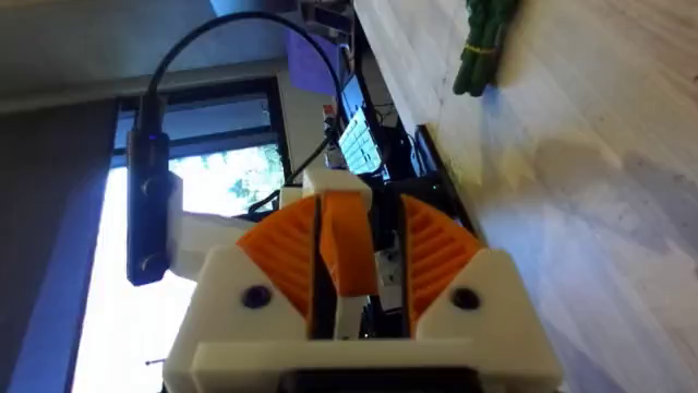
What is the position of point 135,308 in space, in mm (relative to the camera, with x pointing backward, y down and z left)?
(-2807, 832, 1536)

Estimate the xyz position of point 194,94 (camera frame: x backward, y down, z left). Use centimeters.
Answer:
(-409.7, -98.6, 163.5)

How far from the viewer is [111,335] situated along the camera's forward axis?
2.68 m

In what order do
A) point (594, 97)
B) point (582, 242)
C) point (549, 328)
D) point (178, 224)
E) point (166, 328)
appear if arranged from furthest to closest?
point (166, 328), point (178, 224), point (549, 328), point (582, 242), point (594, 97)

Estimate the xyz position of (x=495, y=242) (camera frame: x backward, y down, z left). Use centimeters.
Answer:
(-36.6, 4.8, -13.0)

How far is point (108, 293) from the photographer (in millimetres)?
2847

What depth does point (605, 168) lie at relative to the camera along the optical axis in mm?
217

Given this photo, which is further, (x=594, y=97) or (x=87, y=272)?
(x=87, y=272)

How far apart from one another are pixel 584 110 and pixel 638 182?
0.05m

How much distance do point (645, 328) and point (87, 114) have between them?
466.8 cm

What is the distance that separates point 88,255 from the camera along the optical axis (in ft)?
9.87

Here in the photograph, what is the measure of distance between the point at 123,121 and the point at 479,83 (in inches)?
174.10

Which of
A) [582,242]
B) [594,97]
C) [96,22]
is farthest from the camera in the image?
[96,22]

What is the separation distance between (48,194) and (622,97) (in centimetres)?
409.0

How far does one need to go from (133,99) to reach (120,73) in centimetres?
28.8

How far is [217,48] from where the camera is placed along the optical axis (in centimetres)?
397.8

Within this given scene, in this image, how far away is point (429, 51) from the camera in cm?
45.2

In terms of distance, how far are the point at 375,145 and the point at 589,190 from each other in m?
0.53

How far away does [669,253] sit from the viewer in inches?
7.35

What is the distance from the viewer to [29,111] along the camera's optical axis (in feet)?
12.55

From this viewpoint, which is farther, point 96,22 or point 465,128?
point 96,22

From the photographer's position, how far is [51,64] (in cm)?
365.1
